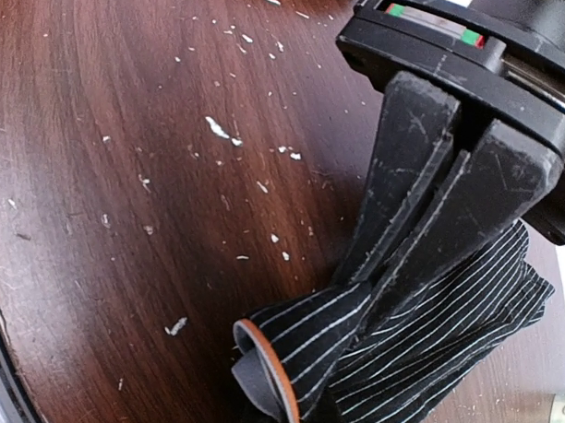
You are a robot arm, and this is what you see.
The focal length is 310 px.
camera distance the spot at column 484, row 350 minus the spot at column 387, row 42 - 3 inches
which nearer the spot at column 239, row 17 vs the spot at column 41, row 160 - the spot at column 41, row 160
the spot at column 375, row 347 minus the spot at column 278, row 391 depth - 2 inches
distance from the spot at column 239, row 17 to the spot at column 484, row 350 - 9 inches
